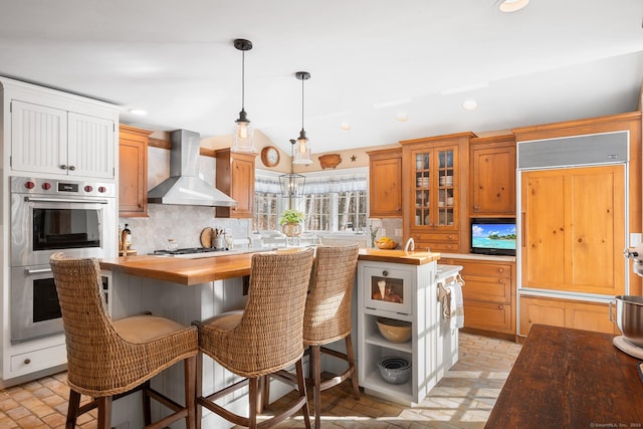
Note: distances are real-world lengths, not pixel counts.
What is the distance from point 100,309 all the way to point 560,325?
397cm

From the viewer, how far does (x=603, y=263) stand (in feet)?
11.4

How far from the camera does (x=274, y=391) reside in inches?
102

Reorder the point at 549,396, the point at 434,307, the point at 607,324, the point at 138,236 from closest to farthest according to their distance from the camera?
the point at 549,396 → the point at 434,307 → the point at 607,324 → the point at 138,236

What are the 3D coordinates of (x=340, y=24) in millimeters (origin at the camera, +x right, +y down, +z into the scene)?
(110, -1126, 2193)

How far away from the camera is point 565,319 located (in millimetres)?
3643

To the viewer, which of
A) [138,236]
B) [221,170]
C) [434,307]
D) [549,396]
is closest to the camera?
[549,396]

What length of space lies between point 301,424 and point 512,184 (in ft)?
10.9

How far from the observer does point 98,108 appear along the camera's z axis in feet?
11.3

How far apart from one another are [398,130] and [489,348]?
120 inches

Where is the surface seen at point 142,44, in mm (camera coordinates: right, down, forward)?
(-1189, -1126, 2453)

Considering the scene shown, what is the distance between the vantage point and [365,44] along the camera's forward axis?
97.0 inches

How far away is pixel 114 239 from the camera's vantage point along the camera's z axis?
3.52 meters

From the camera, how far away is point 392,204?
16.5 ft

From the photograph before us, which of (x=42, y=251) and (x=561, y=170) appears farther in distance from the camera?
(x=561, y=170)

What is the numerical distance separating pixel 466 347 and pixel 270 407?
219 centimetres

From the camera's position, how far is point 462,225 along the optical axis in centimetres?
437

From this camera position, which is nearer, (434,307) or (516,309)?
(434,307)

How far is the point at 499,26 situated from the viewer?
2.21m

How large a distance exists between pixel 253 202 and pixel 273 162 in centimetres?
104

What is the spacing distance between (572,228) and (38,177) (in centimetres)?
483

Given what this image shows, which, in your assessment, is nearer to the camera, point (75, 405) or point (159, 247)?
point (75, 405)

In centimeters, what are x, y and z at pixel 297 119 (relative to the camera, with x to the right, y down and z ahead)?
(-29, -118, 456)
